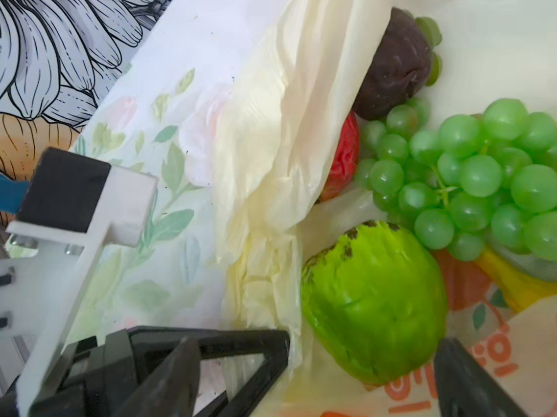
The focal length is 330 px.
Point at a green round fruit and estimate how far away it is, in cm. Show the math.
Position in the image: (370, 301)
Endpoints: (322, 344), (436, 262)
Size in the image = sqrt((436 - 322)**2 + (344 - 262)**2) = 140 px
Physical size ~ 6.5 cm
Distance from the camera = focal length * physical size / size in the image = 330 * 6.5 / 140 = 15.3 cm
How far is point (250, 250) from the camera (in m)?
0.171
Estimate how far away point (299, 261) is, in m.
0.176
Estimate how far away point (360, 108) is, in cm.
20.7
